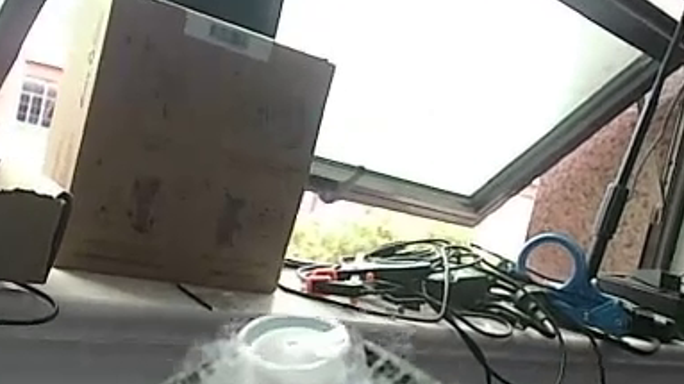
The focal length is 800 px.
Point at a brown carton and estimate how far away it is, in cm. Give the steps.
Position in the image: (191, 141)
Edges: (154, 279), (208, 17)
Span in pixels = sqrt((208 - 154)^2 + (279 - 17)^2) = 268 px
Real span ≈ 19.1 cm
Depth = focal length * real span / span in pixels = 800 * 19.1 / 268 = 57.0 cm
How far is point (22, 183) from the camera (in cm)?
49.3
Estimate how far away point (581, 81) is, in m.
1.382
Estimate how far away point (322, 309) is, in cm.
65.6
